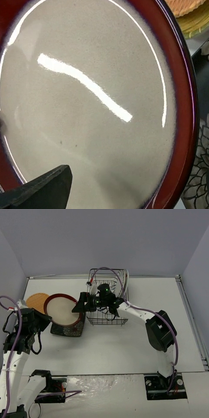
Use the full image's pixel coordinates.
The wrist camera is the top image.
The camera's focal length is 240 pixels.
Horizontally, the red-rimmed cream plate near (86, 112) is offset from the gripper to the left.
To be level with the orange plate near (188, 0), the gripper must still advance 26.8 centimetres.
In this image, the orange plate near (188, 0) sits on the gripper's right.
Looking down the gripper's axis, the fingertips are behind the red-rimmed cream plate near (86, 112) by 4.2 centimetres.
